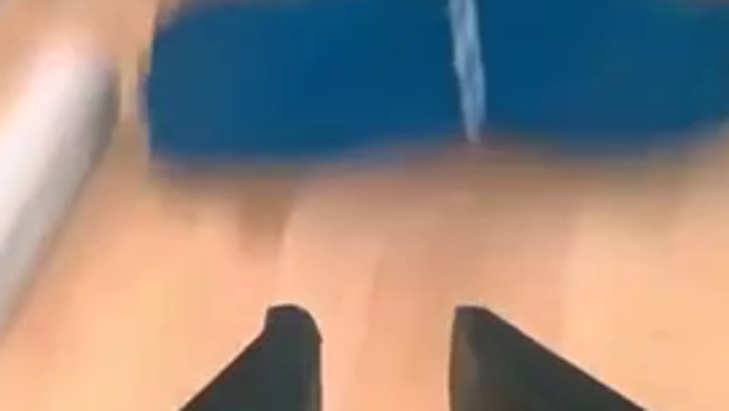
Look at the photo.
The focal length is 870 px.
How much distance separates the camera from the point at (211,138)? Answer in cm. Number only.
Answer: 44.7
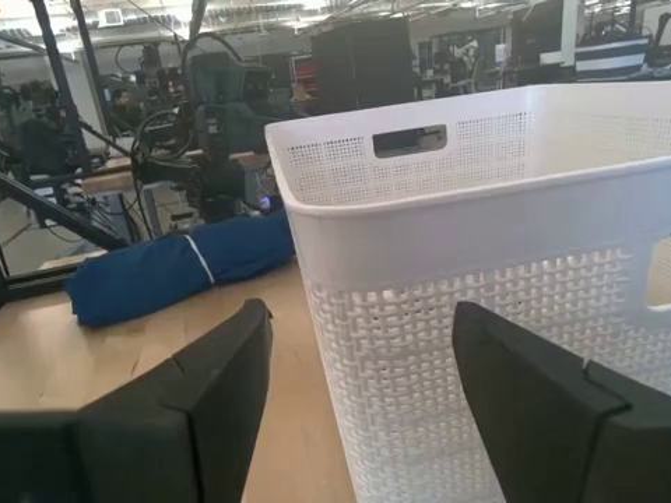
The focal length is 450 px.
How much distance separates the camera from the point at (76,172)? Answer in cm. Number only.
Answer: 201.2
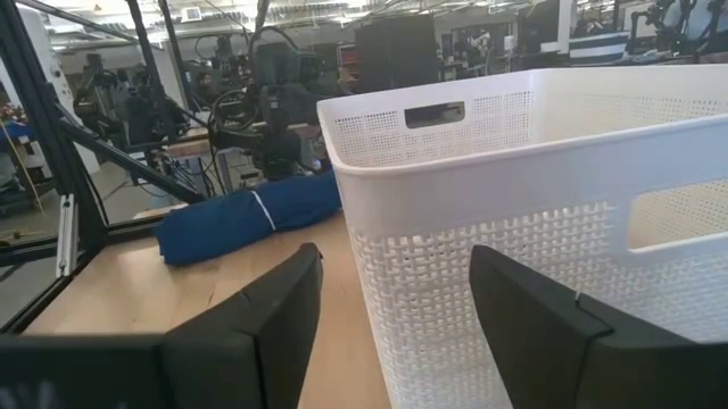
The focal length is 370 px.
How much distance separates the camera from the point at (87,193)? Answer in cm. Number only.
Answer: 66.4
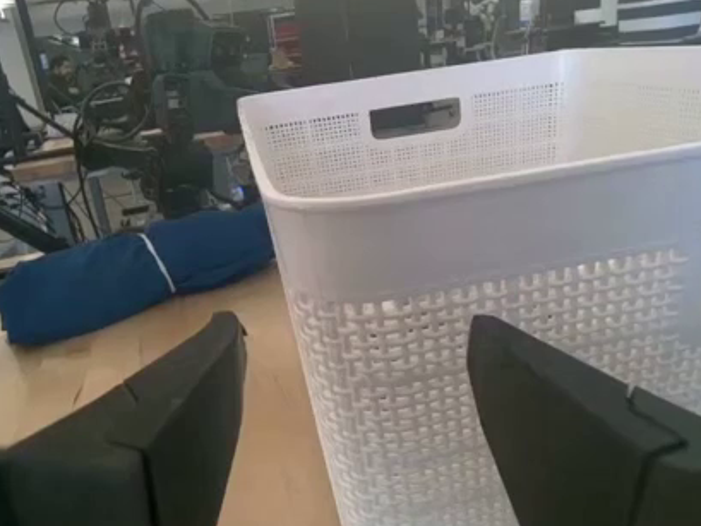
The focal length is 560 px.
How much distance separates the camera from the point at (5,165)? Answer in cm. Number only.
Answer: 182.4
